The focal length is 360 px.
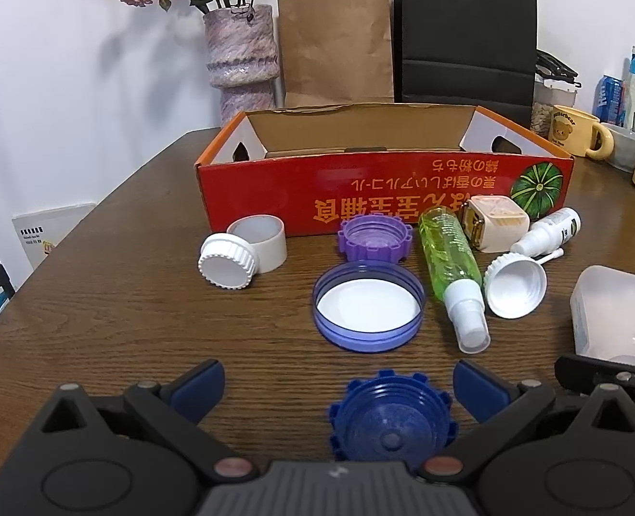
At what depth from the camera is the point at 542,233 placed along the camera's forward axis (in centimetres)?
24.6

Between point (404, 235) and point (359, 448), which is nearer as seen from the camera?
point (359, 448)

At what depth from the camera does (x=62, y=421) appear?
0.070 meters

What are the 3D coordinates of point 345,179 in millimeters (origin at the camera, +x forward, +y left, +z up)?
(272, -21, 60)

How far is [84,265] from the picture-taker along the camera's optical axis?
0.298m

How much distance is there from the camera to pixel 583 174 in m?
0.431

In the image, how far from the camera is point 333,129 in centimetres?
47.4

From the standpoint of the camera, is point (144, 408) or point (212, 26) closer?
point (144, 408)

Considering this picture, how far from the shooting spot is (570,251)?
264mm

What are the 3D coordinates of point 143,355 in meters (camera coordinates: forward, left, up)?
(0.203, 0.111, -0.060)

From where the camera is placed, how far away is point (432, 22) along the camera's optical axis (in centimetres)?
50.2

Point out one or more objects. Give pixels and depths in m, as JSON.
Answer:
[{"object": "dark blue notched cap", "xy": [390, 417], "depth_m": 0.133}, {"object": "dark wooden table", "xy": [101, 290], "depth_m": 0.262}, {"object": "white ribbed cap", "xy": [225, 264], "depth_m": 0.232}, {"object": "upturned white cap", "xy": [515, 283], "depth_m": 0.203}, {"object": "wide violet lid", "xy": [369, 311], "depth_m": 0.219}, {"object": "purple notched cap", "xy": [375, 238], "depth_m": 0.261}]

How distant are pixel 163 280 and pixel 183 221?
0.333ft

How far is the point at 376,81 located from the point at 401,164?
1.396ft

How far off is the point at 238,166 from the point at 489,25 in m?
0.546

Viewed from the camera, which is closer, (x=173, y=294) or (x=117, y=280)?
(x=173, y=294)

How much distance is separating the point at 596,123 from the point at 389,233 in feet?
1.746

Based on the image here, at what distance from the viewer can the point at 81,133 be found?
29.63 inches
